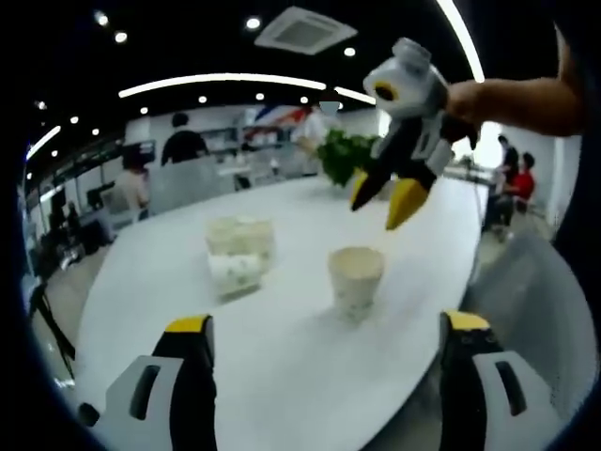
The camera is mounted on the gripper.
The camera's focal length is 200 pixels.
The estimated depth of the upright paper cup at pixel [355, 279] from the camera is 21.5 cm.
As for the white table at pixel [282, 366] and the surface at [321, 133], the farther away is the surface at [321, 133].
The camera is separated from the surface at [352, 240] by 49.3 cm.
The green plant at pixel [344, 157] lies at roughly 75.4 cm from the camera.
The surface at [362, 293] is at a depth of 22.4 cm.
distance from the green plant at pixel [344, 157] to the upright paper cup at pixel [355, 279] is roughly 64.2 cm
